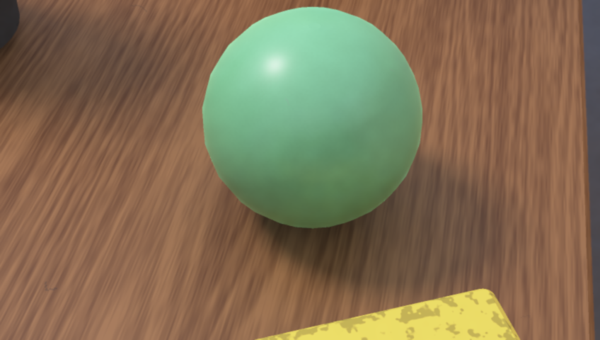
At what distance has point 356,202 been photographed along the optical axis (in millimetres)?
286

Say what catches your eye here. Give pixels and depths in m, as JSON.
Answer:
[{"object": "ball", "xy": [312, 117], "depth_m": 0.271}]

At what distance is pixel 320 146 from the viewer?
272 millimetres

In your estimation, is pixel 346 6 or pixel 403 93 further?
pixel 346 6

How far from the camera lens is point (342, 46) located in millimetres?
278

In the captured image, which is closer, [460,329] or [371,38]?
[460,329]

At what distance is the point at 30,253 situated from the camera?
0.31 metres

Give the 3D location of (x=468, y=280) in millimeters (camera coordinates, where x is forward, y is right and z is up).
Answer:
(301, 51, -33)

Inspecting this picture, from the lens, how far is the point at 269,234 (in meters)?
0.31

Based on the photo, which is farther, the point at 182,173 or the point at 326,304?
the point at 182,173

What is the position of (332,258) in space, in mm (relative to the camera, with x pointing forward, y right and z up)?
(306, 10, -27)

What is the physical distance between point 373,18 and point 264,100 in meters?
0.14

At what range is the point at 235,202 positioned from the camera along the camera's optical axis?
32.5 centimetres

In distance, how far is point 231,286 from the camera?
0.30 meters

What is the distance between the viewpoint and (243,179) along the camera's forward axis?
0.28 m

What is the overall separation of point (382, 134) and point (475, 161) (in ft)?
0.24

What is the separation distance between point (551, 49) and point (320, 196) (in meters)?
0.15
